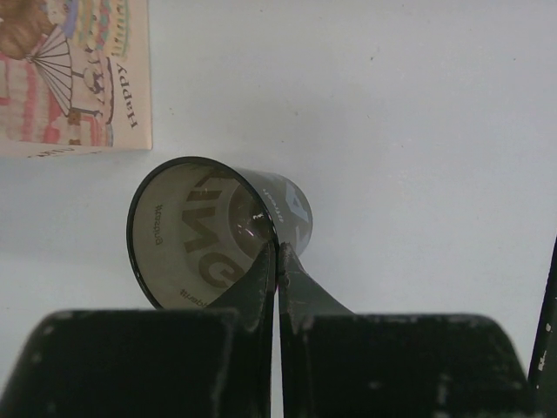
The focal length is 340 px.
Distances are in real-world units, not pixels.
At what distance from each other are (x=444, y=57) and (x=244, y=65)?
141 millimetres

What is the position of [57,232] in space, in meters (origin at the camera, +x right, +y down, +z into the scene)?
(-0.201, 0.019, 0.302)

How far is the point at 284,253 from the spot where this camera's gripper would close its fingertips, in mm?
22

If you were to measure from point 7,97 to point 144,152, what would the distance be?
119mm

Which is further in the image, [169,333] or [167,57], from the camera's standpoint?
[167,57]

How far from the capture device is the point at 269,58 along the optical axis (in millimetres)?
250

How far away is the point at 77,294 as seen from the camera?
306 millimetres

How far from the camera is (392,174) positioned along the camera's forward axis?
0.243m

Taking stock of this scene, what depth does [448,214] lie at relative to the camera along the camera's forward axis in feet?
0.784

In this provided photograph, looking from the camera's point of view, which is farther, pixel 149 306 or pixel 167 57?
pixel 149 306

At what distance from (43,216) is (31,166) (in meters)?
0.045

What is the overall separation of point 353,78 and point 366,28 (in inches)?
1.37

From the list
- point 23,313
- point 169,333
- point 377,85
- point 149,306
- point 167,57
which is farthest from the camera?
point 23,313

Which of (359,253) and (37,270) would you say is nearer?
(359,253)

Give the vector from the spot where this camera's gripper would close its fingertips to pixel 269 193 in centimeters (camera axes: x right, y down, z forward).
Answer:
(-0.4, -2.6, 1.8)

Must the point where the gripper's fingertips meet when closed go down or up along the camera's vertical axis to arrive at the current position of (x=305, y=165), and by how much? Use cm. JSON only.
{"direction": "up", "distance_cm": 5.2}

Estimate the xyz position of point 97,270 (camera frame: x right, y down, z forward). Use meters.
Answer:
(-0.162, 0.052, 0.299)

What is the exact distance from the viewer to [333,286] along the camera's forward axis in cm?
26.0

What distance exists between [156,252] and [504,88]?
24.3cm

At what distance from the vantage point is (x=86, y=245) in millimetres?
298

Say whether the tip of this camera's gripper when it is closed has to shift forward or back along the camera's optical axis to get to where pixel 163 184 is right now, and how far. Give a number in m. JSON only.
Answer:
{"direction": "forward", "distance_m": 0.026}

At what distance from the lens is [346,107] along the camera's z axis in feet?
0.799

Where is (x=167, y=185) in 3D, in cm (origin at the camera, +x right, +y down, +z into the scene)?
(-6.0, -1.4, 17.8)

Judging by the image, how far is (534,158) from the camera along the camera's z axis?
0.737 feet

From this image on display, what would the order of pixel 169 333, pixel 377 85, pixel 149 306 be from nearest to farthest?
1. pixel 169 333
2. pixel 377 85
3. pixel 149 306

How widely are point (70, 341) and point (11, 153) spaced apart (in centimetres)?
20.1

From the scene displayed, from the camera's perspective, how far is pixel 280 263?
4.67 inches
